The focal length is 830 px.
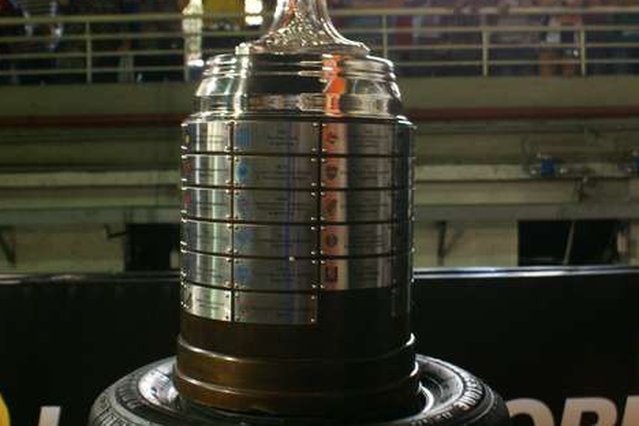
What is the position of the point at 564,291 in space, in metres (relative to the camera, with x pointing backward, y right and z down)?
(-2.34, 0.70, 0.22)

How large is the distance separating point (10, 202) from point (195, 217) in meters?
5.49

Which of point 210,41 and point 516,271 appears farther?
point 210,41

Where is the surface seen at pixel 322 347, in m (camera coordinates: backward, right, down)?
(-1.08, 0.01, 0.17)

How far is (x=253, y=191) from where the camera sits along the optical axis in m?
1.06

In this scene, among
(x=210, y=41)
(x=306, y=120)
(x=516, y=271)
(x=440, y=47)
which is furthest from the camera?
(x=210, y=41)

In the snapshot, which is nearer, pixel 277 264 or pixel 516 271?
pixel 277 264

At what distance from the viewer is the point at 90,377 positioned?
2380mm

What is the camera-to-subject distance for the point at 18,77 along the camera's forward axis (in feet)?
24.5

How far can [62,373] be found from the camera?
239cm

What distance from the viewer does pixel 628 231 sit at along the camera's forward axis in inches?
238

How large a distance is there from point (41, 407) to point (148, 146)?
411 centimetres

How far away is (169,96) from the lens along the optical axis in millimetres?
6452

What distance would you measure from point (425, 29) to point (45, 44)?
11.0 ft

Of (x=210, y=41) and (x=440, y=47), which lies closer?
(x=440, y=47)

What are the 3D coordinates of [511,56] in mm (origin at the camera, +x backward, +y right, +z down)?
(-6825, 1611, -1311)

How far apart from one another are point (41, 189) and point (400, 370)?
218 inches

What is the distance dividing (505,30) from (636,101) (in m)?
1.15

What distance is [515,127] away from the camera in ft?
20.1

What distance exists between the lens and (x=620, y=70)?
6.72m

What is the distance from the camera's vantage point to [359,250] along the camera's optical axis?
1083mm

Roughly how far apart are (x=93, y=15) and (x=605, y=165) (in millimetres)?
3993

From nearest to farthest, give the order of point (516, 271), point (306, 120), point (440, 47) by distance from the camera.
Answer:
point (306, 120)
point (516, 271)
point (440, 47)
